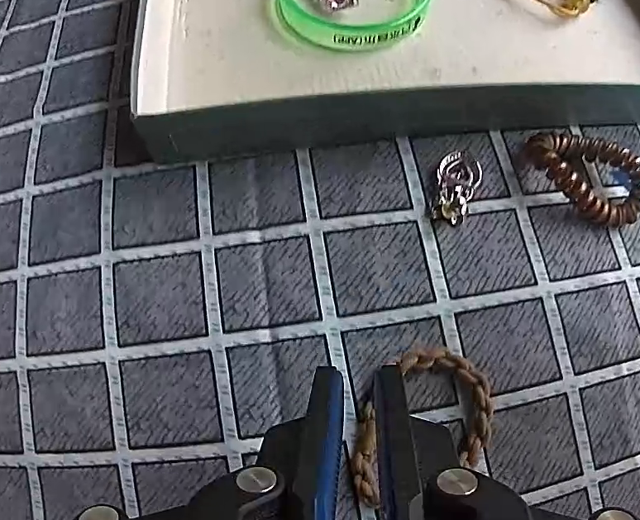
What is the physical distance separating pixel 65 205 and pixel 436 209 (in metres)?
0.161

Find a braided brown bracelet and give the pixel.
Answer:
[479,397]

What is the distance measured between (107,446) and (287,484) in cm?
12.9

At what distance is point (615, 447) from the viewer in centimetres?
16.9

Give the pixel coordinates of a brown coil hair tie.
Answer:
[589, 178]

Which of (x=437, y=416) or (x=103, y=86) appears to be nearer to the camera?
(x=437, y=416)

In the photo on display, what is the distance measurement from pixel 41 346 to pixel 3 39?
195 mm

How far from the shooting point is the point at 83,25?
246 millimetres

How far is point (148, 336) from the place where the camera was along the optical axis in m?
0.187

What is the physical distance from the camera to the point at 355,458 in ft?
0.560

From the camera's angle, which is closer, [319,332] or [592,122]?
[319,332]

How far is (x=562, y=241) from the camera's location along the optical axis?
199 mm

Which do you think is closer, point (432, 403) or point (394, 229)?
point (432, 403)

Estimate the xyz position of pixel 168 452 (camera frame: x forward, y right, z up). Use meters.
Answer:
(0.173, -0.057, -0.071)

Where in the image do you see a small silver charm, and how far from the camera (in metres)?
(456, 186), 0.201 metres

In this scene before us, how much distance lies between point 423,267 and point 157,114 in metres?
0.117

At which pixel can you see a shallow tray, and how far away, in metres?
(423, 116), 0.201 metres

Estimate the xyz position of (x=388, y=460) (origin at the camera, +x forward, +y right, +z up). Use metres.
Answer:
(0.083, 0.011, -0.035)

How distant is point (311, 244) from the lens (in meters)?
0.200

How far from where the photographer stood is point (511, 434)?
17.4 cm

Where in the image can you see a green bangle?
[353, 4]

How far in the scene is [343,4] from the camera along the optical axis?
228 mm
